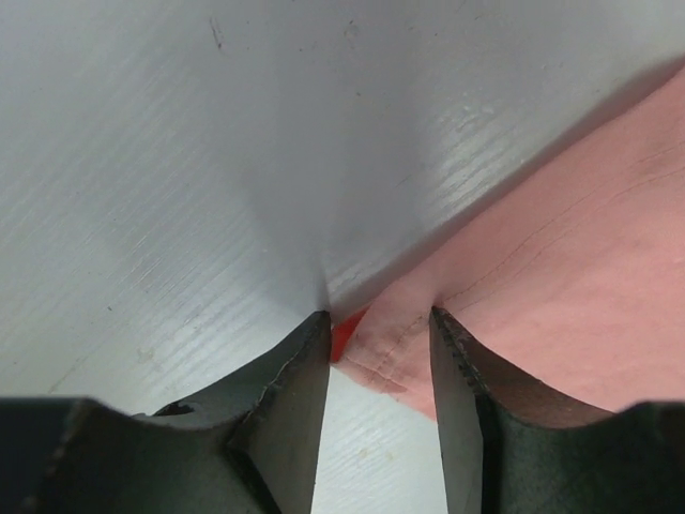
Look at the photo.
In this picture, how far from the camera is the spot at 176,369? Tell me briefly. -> Maybe 6.5 in.
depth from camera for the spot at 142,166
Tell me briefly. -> That's 4.9 in.
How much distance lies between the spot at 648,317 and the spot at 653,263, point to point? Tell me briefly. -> approx 0.9 in
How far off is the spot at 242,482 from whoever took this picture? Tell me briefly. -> Its depth is about 2.4 in.
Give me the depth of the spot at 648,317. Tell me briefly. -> I'd estimate 5.9 in.
